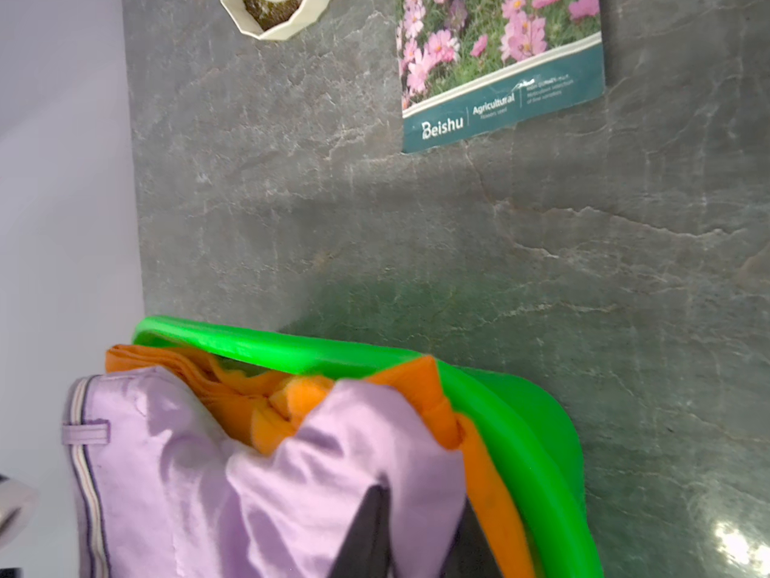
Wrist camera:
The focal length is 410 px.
fingers to the seed packet at [500, 32] forward along the gripper's pointing direction: 16.0 centimeters
the seed packet at [500, 32] in-plane fingertip correction: 4.2 centimeters right / 10.0 centimeters up
